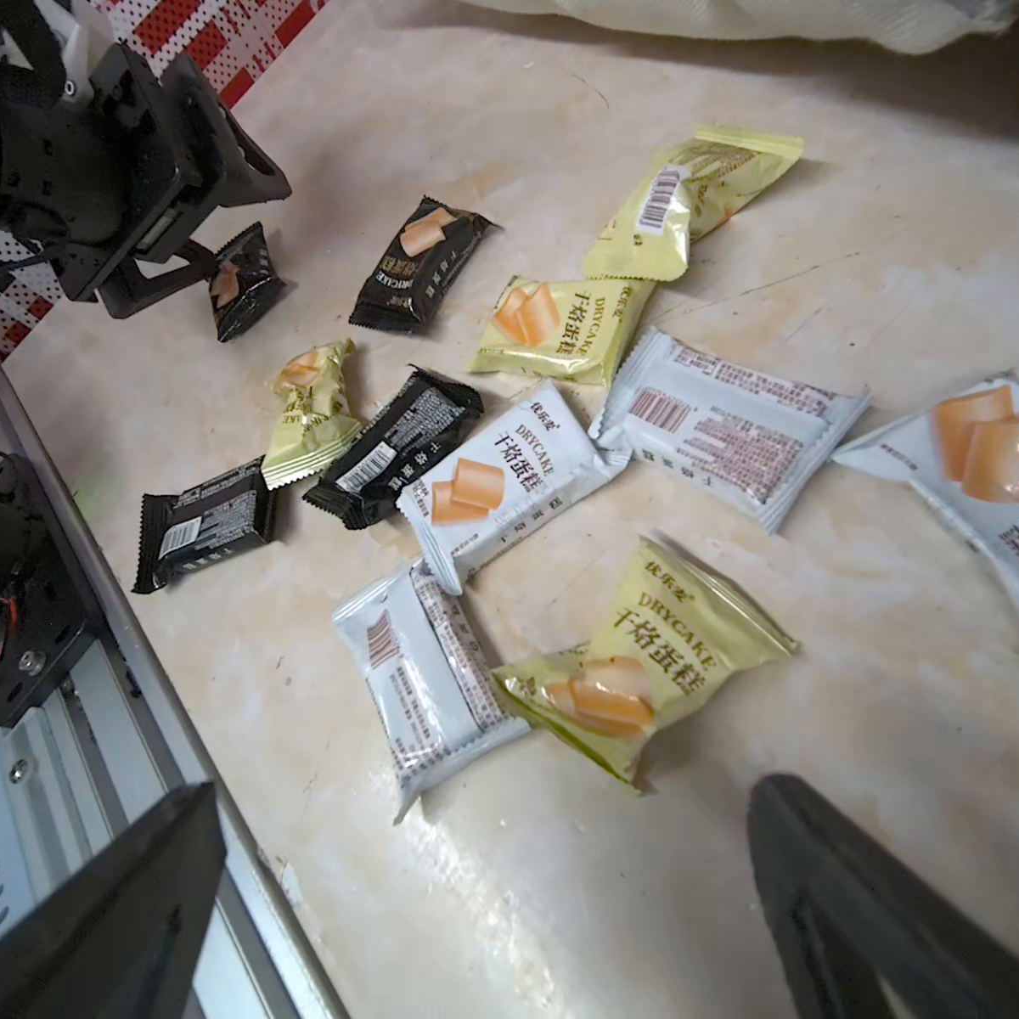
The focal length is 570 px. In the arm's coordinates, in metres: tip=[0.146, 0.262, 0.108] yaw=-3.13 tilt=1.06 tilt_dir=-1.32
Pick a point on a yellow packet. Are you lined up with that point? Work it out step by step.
Yellow packet: at (645, 669)
Where the gripper would land if lowered straight down: (607, 850)
Error right in the image ~ 0.022 m
Error up in the image ~ 0.041 m
Image right, in the arm's axes = (cos(yaw), sin(yaw)) = (cos(-3.13), sin(-3.13)) = (-1.000, -0.012)
Image up, in the arm's axes = (-sin(yaw), cos(yaw)) = (0.012, -1.000)
Move = error right * image right + error up * image up = 0.022 * (-1.000, -0.012) + 0.041 * (0.012, -1.000) = (-0.022, -0.041) m
New position = tip + move = (0.146, 0.262) + (-0.022, -0.041) = (0.124, 0.221) m
Distance to move = sqrt((-0.022)**2 + (-0.041)**2) = 0.047 m
Lined up (within 0.02 m)? 0.047 >= 0.02, so no
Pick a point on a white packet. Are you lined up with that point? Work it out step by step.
White packet: at (426, 679)
Where the gripper would land if lowered straight down: (607, 850)
Error right in the image ~ -0.053 m
Error up in the image ~ 0.049 m
Image right, in the arm's axes = (cos(yaw), sin(yaw)) = (cos(-3.13), sin(-3.13)) = (-1.000, -0.012)
Image up, in the arm's axes = (-sin(yaw), cos(yaw)) = (0.012, -1.000)
Move = error right * image right + error up * image up = -0.053 * (-1.000, -0.012) + 0.049 * (0.012, -1.000) = (0.054, -0.048) m
New position = tip + move = (0.146, 0.262) + (0.054, -0.048) = (0.200, 0.214) m
Distance to move = sqrt(0.054**2 + (-0.048)**2) = 0.072 m
Lined up (within 0.02 m)? 0.072 >= 0.02, so no
